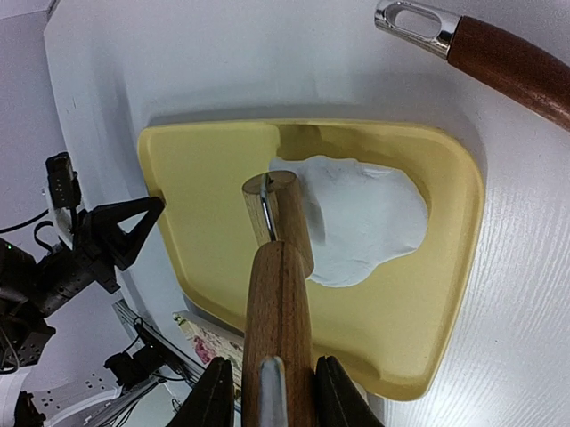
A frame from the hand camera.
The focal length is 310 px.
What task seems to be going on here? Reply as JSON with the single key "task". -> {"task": "using a wooden-handled tool on a flat white piece that looks like dough in a yellow tray"}
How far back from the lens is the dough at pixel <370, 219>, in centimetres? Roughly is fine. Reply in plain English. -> It's 17 cm away.
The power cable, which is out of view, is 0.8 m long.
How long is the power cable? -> The power cable is 0.8 m long.
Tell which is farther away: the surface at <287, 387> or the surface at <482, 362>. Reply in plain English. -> That would be the surface at <482, 362>.
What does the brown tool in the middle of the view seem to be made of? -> It seems to be made mostly of wood, with some metal.
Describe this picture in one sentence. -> A wrist or gripper camera looks down at a yellow tray holding a flat white piece that looks like dough, with a wooden-handled tool over it and another brown-handled utensil on the pale table.
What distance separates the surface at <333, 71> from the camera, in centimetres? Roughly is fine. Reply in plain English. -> I'd say 15 cm.
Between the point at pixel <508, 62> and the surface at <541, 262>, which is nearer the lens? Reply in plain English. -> The point at pixel <508, 62> is nearer the lens.
